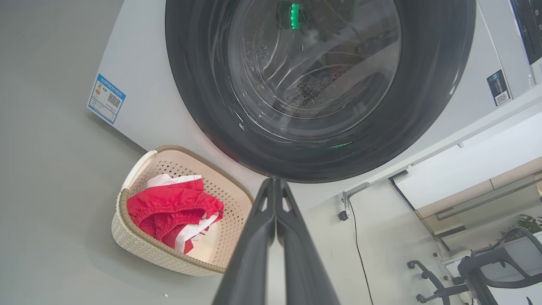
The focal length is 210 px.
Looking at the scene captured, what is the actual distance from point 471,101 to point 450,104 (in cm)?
3.3

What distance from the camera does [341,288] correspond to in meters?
0.850

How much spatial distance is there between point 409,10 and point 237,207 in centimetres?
52.0

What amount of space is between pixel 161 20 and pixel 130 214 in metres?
0.345

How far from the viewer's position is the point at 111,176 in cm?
45.2

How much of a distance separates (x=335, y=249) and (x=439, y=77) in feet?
2.950

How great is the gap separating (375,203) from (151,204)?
195.5 centimetres

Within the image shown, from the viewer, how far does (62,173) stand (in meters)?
0.389

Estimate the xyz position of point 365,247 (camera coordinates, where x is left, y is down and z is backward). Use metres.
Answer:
(-0.567, 0.579, -1.237)

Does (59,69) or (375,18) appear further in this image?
(59,69)

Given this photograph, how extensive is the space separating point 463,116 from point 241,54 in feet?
1.377

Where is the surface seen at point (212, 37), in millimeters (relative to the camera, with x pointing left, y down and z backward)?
(97, -186, -335)

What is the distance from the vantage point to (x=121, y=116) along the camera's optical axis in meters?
0.465

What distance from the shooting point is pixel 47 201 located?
1.156ft

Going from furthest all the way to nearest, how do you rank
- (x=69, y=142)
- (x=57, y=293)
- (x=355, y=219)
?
(x=355, y=219) → (x=69, y=142) → (x=57, y=293)

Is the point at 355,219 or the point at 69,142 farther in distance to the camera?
the point at 355,219

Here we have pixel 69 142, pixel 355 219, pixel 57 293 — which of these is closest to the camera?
pixel 57 293

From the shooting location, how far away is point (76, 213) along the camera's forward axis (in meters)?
0.373

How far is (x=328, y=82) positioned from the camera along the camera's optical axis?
1.306ft

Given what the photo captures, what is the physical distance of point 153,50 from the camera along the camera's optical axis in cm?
36.8

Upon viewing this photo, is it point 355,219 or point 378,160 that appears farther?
point 355,219

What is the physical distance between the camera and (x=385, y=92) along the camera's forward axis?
363 mm

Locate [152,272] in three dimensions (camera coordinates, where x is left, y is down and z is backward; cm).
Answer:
(23.9, 24.6, -41.1)
